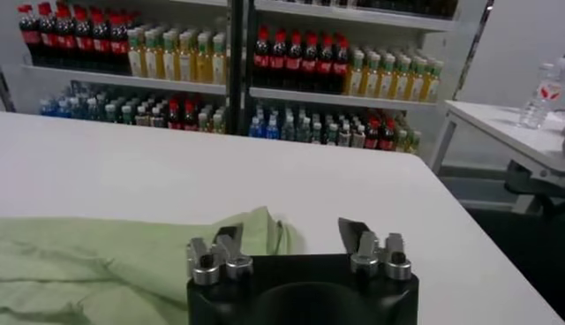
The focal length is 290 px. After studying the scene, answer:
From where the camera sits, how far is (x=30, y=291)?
289mm

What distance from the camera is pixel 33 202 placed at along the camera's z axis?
398mm

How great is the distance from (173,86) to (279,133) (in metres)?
0.534

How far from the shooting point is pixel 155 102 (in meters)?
1.489

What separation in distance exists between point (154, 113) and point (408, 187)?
1.210 meters

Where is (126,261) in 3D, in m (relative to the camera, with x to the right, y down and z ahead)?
(-0.181, 0.111, 0.326)

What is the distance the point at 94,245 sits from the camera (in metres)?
0.344

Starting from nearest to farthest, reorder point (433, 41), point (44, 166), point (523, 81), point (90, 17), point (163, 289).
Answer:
1. point (163, 289)
2. point (44, 166)
3. point (90, 17)
4. point (433, 41)
5. point (523, 81)

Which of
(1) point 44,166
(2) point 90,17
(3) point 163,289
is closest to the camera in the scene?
(3) point 163,289

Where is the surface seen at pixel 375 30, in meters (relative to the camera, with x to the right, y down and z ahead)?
(0.477, -0.707, 1.527)

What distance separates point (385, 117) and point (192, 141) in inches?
45.76

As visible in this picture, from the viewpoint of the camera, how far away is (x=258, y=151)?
605mm

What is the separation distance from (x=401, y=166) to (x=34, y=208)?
0.634 metres

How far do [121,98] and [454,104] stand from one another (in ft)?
5.028

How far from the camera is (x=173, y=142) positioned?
0.599 meters

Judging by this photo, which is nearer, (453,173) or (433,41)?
(433,41)

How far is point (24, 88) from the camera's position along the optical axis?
1356 millimetres

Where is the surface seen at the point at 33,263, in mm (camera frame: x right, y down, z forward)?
(-277, 110, 315)

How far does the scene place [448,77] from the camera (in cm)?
129.9

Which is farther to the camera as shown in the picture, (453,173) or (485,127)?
(453,173)

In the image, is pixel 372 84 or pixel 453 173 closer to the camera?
pixel 372 84

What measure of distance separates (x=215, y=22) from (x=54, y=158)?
3.842 ft

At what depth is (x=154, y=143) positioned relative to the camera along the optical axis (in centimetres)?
58.7
